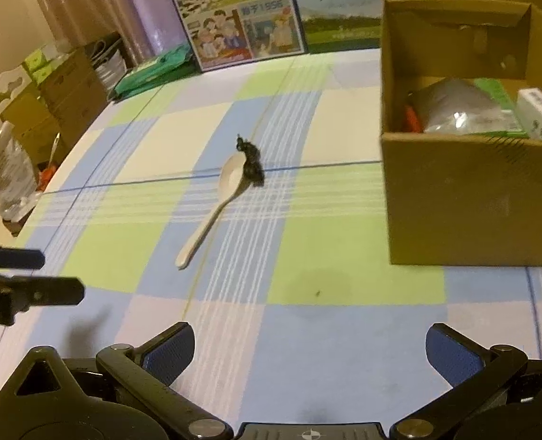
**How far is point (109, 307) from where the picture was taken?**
about 342 millimetres

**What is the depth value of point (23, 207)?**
about 1037 millimetres

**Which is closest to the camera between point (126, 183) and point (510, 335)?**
point (510, 335)

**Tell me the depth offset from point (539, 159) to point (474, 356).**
about -82 millimetres

